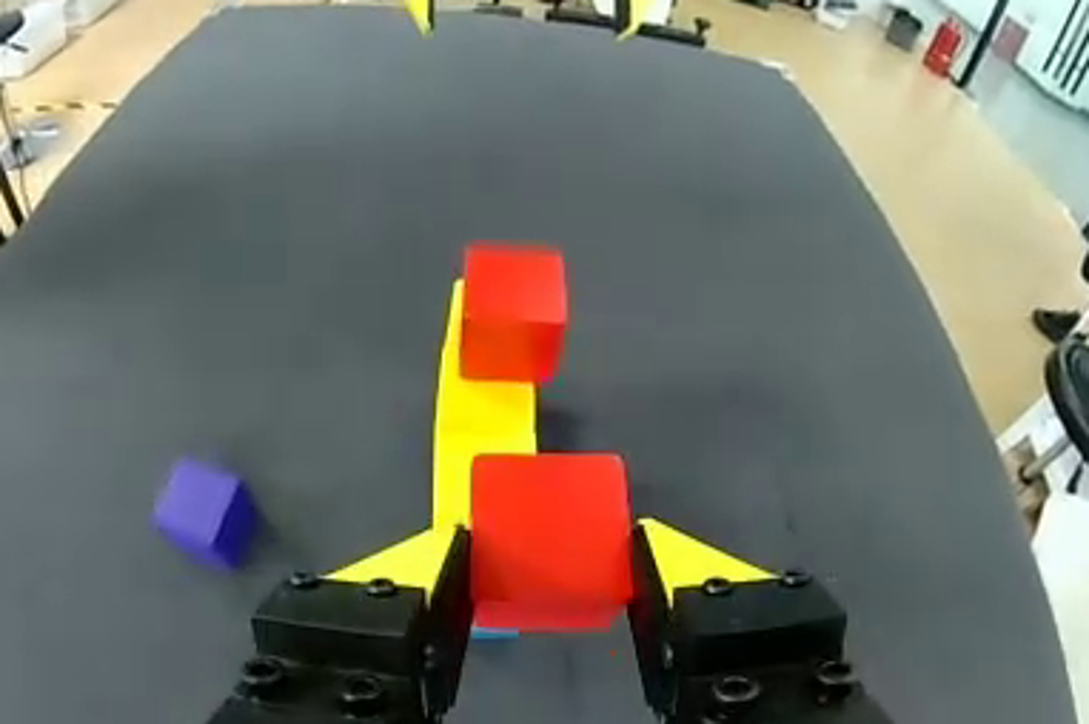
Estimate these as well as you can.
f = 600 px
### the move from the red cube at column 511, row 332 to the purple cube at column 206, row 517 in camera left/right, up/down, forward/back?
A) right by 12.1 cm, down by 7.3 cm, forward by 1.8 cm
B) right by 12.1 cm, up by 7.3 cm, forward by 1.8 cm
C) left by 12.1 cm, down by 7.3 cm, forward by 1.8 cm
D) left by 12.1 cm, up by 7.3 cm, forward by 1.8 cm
C

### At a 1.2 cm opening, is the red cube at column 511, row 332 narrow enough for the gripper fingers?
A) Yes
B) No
B

